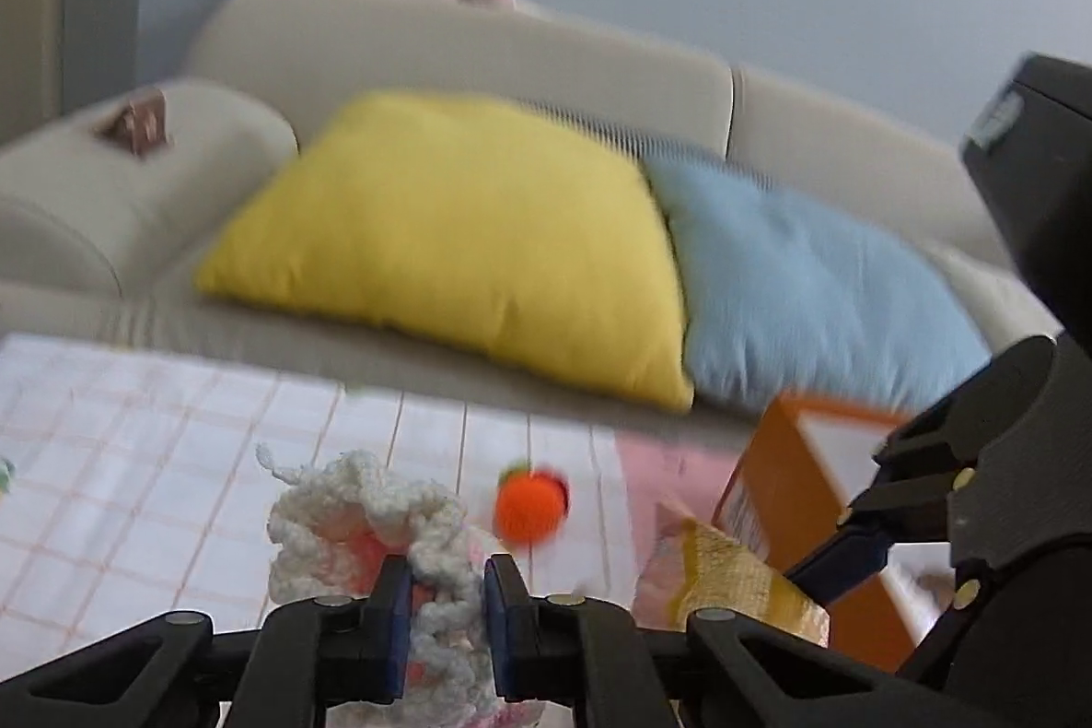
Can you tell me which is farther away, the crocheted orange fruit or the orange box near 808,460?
the crocheted orange fruit

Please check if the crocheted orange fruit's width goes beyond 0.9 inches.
yep

